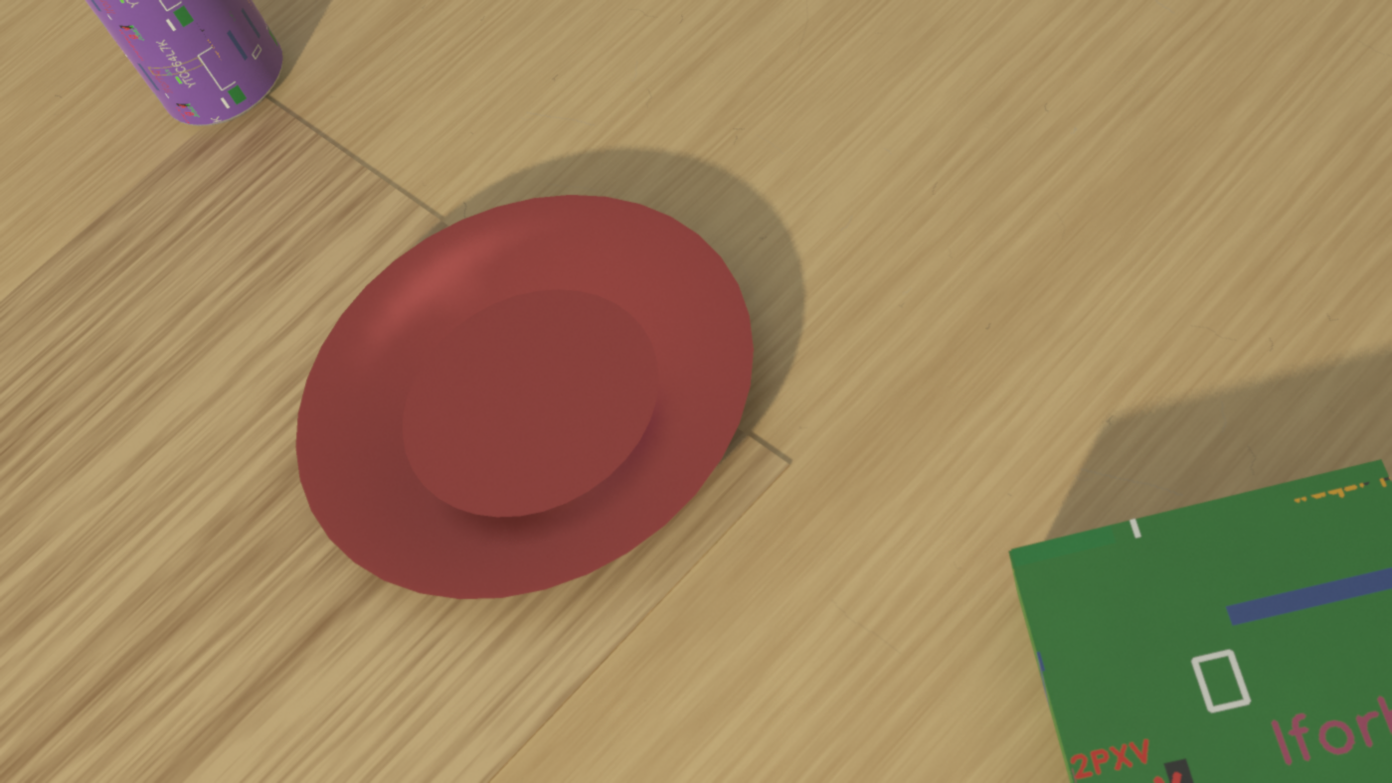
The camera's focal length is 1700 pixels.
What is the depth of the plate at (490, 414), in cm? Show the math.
Real span ≈ 19.5 cm
Edges: (311, 511), (737, 283)
Span in pixels = sqrt((737 - 311)^2 + (511 - 283)^2) = 483 px
Depth = focal length * real span / span in pixels = 1700 * 19.5 / 483 = 68.6 cm
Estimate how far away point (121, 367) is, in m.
0.775
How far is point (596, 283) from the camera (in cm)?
72.4
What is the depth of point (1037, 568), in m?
0.572
